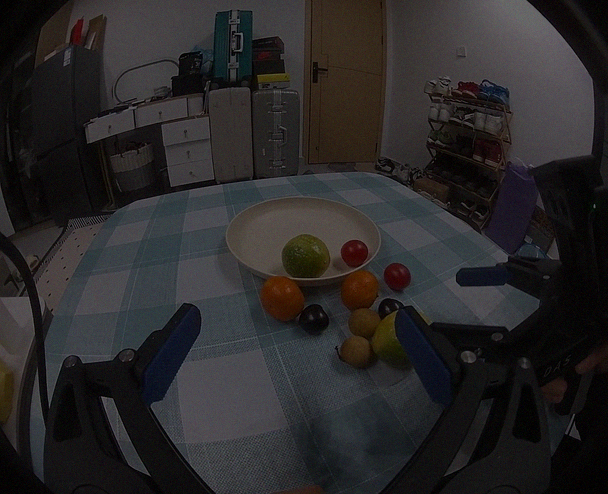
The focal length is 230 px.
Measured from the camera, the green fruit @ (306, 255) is 22.3 centimetres away.
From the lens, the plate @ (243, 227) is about 32.4 centimetres away.
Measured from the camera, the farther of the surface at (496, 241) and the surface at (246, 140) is the surface at (246, 140).
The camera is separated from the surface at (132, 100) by 133.7 centimetres.
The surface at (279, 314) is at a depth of 19.5 centimetres.
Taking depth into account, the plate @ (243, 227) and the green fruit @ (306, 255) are 13.6 centimetres apart.
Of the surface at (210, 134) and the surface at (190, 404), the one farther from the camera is the surface at (210, 134).
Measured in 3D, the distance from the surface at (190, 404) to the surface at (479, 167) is 195.0 centimetres.
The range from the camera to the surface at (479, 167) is 128.5 centimetres.
